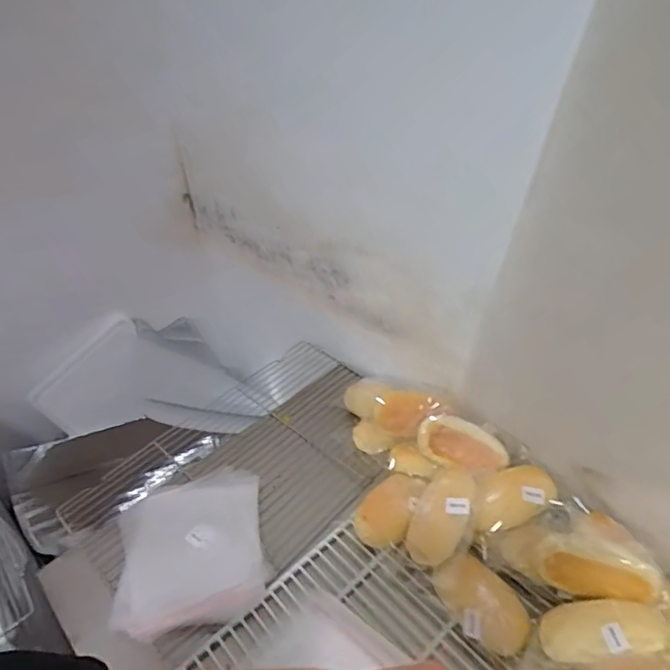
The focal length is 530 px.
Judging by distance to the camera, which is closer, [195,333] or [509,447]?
[509,447]

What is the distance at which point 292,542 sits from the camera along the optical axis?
2.501 ft

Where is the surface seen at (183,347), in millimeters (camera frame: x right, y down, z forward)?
(-349, 28, 1225)

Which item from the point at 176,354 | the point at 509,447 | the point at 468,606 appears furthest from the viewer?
the point at 176,354

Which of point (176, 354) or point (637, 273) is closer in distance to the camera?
point (637, 273)

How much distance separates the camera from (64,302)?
45.40 inches

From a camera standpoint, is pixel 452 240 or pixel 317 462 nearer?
pixel 317 462

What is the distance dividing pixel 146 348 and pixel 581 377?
867mm

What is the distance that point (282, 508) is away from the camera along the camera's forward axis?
80.2 cm

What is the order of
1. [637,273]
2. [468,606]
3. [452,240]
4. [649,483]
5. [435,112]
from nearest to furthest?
[637,273] < [649,483] < [468,606] < [435,112] < [452,240]

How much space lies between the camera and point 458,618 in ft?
2.077

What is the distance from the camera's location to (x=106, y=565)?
28.74 inches

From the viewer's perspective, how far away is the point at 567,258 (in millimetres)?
503

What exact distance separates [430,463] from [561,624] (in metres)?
0.251

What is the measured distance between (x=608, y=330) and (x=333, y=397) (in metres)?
0.532

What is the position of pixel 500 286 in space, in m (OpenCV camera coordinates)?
(0.185, -0.054, 0.580)

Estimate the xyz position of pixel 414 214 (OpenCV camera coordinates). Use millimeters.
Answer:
(139, -209, 901)

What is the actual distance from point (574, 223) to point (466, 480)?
0.390m

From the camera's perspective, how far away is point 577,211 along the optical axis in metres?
0.474

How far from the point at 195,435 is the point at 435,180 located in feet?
2.372

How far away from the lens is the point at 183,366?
1.154 meters

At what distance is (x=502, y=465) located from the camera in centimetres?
74.2

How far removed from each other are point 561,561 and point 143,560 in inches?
21.17
